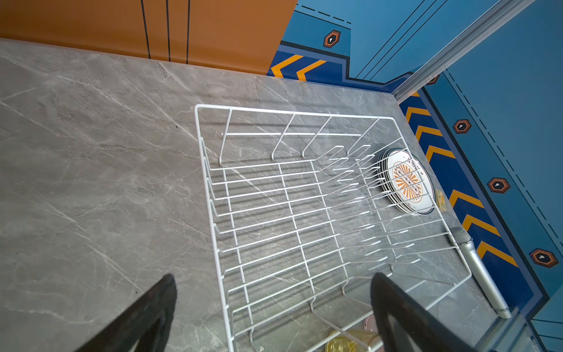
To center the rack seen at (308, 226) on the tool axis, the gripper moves 0.071 meters to the right and 0.178 meters down.
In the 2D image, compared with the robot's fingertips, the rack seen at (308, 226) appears higher.
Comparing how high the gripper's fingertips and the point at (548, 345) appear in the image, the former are higher.
